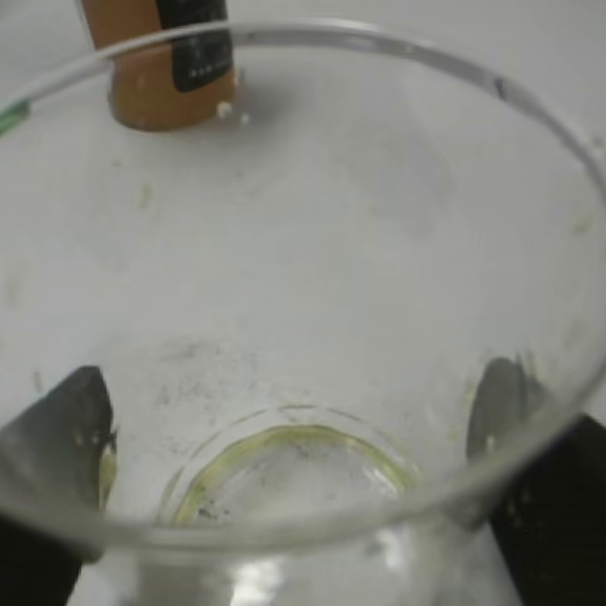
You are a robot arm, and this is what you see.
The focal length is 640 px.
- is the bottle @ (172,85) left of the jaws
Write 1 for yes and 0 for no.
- 1
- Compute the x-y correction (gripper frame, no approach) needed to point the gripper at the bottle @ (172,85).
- 4.0 cm to the left, 4.4 cm up.
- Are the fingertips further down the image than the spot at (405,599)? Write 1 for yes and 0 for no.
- 0.
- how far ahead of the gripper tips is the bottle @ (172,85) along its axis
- Around 13.1 cm.
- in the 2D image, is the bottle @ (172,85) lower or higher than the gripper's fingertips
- Higher.
